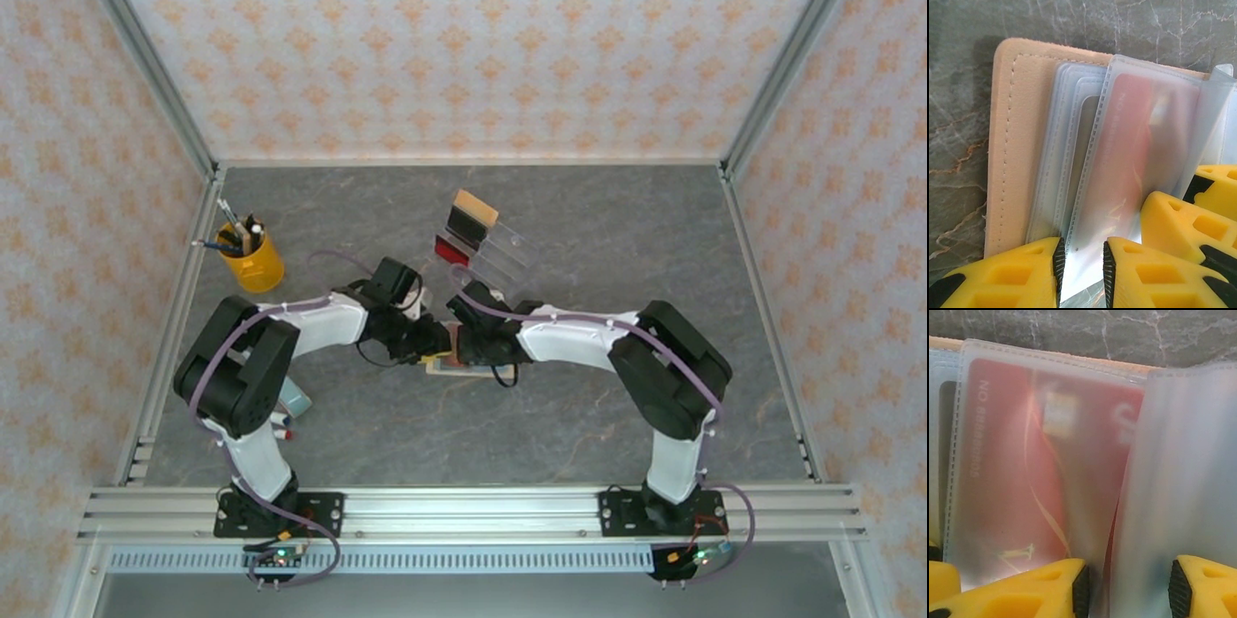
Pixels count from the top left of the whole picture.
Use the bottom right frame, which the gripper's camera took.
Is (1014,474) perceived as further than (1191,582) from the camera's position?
Yes

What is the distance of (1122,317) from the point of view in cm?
9.0

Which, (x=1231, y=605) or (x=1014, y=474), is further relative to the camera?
(x=1014, y=474)

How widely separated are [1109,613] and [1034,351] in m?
0.07

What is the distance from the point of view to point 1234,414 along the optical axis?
0.249 ft

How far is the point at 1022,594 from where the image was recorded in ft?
0.24

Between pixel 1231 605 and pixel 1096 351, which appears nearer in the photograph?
pixel 1231 605

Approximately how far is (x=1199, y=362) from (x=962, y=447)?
0.07 meters

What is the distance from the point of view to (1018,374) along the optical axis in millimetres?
93

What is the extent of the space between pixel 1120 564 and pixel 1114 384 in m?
0.05

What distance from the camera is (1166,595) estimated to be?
0.289 ft

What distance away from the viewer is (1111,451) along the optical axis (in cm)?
8.8

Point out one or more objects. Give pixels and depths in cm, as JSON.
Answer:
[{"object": "red card", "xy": [1034, 461], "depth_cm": 9.5}]

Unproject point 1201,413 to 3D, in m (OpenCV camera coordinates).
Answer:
(0.028, -0.012, 0.079)

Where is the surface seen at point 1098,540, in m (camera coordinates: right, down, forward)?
(0.004, 0.020, 0.093)

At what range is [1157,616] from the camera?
9.0 centimetres

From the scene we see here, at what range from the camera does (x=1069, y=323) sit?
9.6 cm

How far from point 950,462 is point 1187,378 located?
71mm
